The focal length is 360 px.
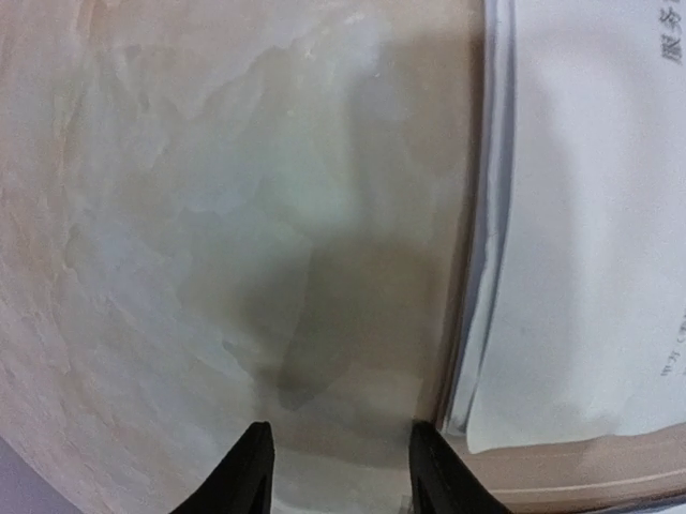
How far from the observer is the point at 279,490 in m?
0.118

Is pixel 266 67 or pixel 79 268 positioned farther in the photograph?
pixel 79 268

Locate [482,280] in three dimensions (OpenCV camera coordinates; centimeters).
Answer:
(3.0, 0.6, 7.2)

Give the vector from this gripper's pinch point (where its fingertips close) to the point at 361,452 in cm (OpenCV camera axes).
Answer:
(0.6, 0.8, 0.7)

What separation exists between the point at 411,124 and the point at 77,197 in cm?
9.5

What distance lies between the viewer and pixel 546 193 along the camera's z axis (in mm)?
63

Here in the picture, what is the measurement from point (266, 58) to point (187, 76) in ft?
0.065

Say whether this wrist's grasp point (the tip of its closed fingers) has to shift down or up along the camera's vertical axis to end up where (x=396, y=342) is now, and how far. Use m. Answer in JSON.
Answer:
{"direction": "up", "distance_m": 0.032}

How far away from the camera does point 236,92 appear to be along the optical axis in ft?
0.230

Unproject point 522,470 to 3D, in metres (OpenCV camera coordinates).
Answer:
(0.057, 0.069, 0.091)

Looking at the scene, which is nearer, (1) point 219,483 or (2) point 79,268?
(1) point 219,483

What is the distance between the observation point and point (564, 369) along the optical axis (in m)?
0.074

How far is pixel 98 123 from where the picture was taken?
0.079 metres

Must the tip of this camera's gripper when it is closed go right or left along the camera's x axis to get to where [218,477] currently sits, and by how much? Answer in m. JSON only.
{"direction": "left", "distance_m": 0.026}

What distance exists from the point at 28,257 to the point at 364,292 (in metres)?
0.128

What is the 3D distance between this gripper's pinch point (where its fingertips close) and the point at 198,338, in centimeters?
4.9

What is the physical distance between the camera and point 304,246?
0.079m

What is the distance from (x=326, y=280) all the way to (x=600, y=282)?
0.062 metres

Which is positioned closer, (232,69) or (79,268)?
(232,69)

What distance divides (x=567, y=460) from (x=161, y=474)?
168mm

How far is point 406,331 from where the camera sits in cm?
8.2

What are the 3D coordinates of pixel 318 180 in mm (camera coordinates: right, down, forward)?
(-4, -15, 74)

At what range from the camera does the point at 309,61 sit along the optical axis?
65mm

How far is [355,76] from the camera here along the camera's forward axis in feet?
0.213
